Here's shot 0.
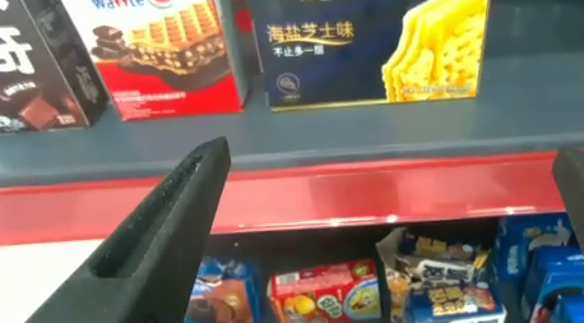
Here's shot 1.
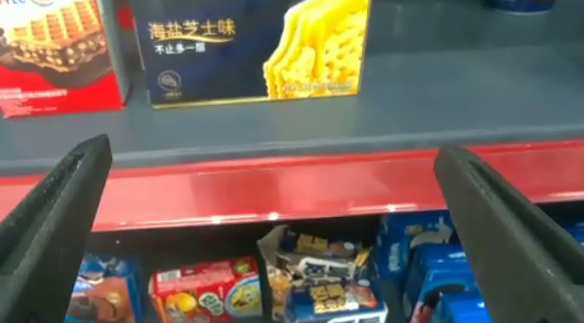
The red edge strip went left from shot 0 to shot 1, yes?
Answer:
Yes
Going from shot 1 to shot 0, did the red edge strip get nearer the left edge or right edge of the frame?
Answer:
Right edge
